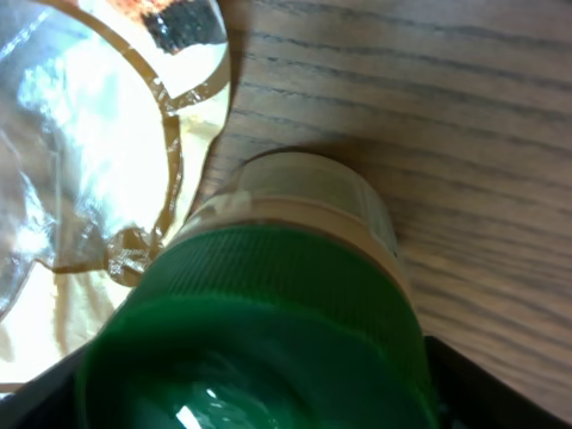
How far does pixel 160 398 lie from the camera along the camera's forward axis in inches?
2.60

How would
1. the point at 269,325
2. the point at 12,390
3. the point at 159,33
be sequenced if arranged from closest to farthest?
the point at 269,325 → the point at 159,33 → the point at 12,390

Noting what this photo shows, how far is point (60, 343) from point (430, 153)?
146mm

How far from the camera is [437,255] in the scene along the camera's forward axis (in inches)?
5.53

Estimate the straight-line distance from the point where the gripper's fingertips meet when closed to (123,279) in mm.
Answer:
82

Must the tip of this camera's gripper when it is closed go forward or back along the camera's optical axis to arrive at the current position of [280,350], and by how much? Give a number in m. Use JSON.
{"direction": "back", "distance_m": 0.034}

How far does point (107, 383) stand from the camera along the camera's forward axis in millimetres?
66

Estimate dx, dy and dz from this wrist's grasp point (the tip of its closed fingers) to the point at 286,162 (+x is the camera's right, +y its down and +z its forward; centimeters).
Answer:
(0.2, -5.1, 3.1)

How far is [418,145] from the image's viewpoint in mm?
127

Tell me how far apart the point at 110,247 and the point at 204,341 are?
0.10 metres

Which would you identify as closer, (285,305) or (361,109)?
(285,305)

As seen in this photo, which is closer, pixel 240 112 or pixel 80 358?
pixel 80 358

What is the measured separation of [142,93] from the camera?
122 millimetres

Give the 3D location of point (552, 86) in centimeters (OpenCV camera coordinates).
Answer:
(7.9, -3.8, 11.5)

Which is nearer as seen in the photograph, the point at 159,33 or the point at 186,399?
the point at 186,399

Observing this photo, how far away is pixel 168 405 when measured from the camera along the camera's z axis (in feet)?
0.22

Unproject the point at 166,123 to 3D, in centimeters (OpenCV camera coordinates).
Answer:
(-4.0, -3.0, 12.8)

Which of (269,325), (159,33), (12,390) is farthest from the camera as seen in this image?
(12,390)

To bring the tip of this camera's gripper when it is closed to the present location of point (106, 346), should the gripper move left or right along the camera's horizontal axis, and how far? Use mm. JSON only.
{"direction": "left", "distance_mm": 29}

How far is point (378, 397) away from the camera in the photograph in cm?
6.2

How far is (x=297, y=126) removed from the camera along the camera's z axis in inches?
5.09

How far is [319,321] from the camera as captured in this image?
6.1 centimetres

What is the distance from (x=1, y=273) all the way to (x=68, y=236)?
0.02 metres

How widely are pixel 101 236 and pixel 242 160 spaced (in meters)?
0.06

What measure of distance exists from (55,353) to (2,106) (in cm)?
8.6

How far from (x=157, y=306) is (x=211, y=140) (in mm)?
82

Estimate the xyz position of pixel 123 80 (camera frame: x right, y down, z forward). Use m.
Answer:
(-0.051, -0.042, 0.119)
